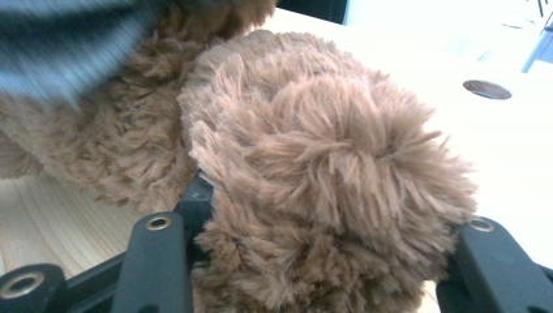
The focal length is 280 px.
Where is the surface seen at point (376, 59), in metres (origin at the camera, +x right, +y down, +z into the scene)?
(0.138, -0.134, 0.390)

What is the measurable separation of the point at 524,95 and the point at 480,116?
9.0 centimetres

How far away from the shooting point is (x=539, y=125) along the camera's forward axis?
0.27 m

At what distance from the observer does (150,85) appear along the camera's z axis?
11.5 centimetres

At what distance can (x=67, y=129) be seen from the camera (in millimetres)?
133

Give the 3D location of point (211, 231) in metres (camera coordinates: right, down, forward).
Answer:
(-0.016, 0.019, 0.073)

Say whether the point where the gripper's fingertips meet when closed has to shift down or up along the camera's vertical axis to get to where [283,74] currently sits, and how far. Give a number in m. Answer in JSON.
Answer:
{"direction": "up", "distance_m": 0.030}

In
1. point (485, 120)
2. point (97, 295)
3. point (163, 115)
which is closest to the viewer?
point (97, 295)

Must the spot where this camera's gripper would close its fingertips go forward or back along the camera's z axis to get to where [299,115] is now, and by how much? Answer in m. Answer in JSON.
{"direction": "back", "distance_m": 0.038}

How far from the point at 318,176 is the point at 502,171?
22.4 centimetres

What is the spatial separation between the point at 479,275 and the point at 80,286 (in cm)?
8.4

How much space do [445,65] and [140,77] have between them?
0.39 meters

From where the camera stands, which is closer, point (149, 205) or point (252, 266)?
point (252, 266)

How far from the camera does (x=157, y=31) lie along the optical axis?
0.13 m

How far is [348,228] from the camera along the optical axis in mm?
68

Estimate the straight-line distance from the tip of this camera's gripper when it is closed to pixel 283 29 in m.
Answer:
0.43

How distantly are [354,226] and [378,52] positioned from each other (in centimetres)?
40.0

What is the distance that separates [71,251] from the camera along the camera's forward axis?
0.520ft

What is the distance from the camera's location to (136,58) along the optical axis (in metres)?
0.13

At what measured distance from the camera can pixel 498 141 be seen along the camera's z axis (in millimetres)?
249

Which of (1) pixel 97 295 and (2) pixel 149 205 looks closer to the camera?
(1) pixel 97 295

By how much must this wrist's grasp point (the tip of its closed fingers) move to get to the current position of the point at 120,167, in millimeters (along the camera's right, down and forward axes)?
(-75, -2, 8)

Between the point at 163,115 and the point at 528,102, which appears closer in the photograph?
the point at 163,115

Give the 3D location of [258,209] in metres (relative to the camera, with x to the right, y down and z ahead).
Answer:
(-0.004, 0.013, 0.071)

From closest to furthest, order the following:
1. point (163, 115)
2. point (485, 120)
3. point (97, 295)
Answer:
1. point (97, 295)
2. point (163, 115)
3. point (485, 120)

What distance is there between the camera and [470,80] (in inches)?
13.65

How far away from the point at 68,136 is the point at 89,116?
13 mm
